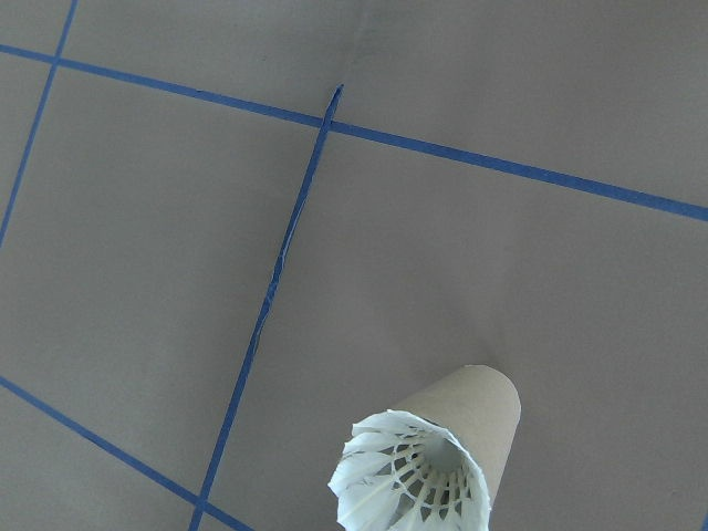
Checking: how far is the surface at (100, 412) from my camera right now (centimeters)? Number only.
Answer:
57.9
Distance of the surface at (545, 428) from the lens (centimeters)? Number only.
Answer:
41.2
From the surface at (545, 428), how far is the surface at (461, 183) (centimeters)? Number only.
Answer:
21.4
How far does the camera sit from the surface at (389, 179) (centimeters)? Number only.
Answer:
47.7
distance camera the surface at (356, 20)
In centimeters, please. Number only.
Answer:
50.4
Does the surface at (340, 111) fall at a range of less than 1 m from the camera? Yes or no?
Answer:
Yes
